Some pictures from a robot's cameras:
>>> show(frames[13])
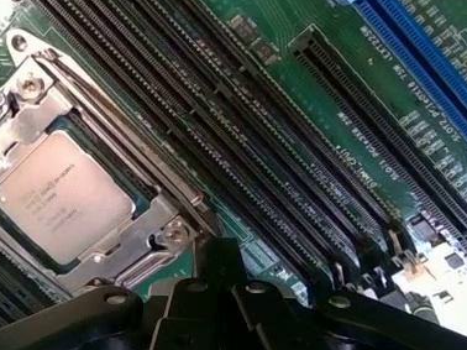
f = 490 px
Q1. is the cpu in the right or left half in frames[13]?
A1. left

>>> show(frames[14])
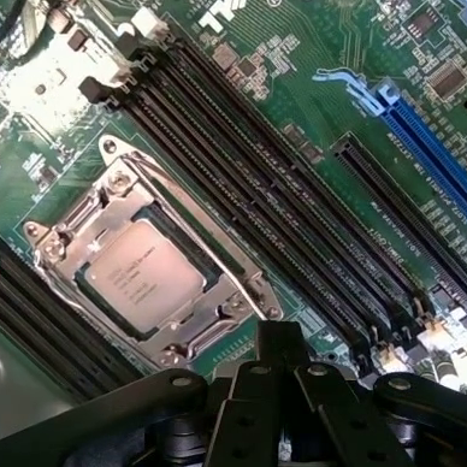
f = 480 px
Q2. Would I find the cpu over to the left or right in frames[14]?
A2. left

